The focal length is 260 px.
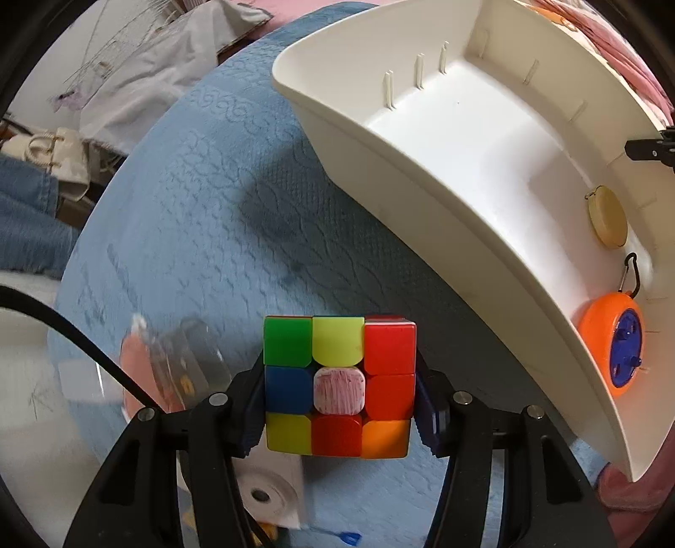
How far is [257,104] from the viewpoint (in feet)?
0.571

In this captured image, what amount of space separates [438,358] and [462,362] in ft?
0.052

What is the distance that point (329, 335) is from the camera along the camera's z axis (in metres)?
0.087

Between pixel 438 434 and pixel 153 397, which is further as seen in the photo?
pixel 153 397

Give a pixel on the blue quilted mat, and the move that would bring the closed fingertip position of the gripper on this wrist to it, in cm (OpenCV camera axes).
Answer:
(203, 211), offset (-9.9, -8.6, 3.6)

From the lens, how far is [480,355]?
13.5cm

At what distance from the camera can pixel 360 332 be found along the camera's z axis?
0.086m

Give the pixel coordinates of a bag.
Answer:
[47,156]

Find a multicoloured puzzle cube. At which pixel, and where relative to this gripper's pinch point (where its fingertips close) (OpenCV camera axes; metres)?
[338,386], offset (0.000, 0.001, -0.046)

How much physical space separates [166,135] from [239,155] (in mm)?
109

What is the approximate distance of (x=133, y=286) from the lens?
167 millimetres

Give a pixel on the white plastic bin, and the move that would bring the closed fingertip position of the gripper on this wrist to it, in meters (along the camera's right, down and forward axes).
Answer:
(380, 169), offset (0.015, -0.074, -0.048)

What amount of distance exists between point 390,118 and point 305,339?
0.161m

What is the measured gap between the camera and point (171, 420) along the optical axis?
0.215 feet

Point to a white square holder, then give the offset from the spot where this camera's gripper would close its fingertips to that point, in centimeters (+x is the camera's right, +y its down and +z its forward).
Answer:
(270, 493), offset (-4.2, 9.6, -1.4)

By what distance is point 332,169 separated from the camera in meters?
0.129

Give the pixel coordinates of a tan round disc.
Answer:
(608, 217)

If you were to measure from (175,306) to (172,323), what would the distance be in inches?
0.52

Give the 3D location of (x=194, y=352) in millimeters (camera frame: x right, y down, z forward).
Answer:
(-99, 49, 154)

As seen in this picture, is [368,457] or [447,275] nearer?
[368,457]

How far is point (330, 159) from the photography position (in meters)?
0.116

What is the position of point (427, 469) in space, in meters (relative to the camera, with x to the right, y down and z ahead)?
(0.058, 0.122, 0.129)

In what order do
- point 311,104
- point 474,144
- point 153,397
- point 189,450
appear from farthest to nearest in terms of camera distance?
point 474,144, point 153,397, point 311,104, point 189,450
